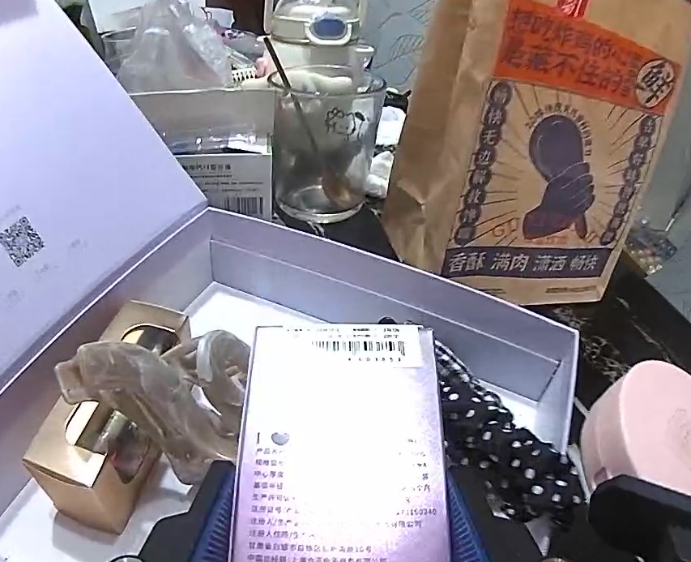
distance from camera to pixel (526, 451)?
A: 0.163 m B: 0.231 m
A
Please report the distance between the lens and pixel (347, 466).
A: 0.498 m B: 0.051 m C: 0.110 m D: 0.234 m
C
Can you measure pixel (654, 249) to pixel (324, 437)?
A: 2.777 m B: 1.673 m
B
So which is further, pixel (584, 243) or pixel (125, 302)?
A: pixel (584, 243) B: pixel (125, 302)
A
